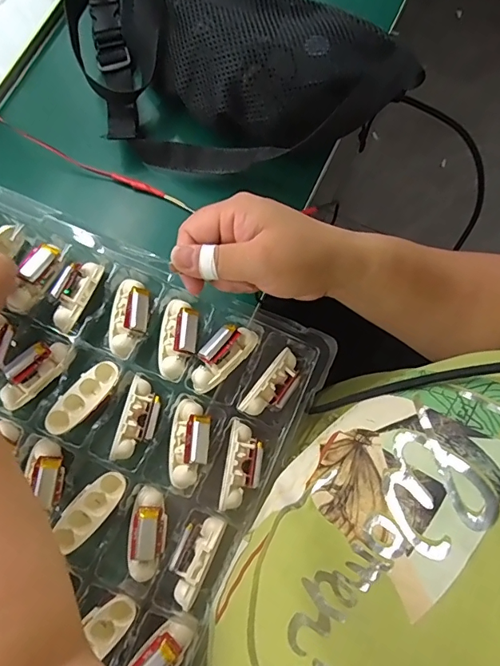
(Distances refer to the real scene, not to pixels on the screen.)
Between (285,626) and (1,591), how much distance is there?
0.140 m

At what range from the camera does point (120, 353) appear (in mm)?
356

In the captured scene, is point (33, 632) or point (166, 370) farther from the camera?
point (166, 370)

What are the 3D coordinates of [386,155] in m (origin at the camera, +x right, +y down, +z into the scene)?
(0.357, -0.463, 1.180)

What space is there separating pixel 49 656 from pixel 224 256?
0.775 feet

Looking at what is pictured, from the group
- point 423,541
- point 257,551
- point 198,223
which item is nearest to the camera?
point 423,541

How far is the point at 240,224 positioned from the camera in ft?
0.960

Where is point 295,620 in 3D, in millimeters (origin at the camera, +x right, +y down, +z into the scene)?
(19, 121, 191)

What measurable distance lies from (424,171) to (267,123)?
3.030 feet

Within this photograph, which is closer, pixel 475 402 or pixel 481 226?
pixel 475 402

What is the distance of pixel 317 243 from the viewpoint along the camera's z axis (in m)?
0.288

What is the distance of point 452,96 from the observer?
1372 mm

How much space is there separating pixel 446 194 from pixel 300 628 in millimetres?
1205

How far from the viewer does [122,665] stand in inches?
12.14

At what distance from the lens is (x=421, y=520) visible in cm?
22.4

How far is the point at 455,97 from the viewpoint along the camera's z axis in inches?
53.70

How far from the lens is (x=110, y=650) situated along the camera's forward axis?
1.005 ft

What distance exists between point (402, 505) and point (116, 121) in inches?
14.89

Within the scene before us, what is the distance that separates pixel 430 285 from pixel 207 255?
6.44 inches

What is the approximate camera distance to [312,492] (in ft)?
0.853

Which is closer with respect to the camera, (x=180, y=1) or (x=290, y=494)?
(x=290, y=494)

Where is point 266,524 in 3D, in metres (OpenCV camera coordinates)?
(0.009, 0.107, 0.254)

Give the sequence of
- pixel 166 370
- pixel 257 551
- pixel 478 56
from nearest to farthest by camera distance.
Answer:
pixel 257 551, pixel 166 370, pixel 478 56
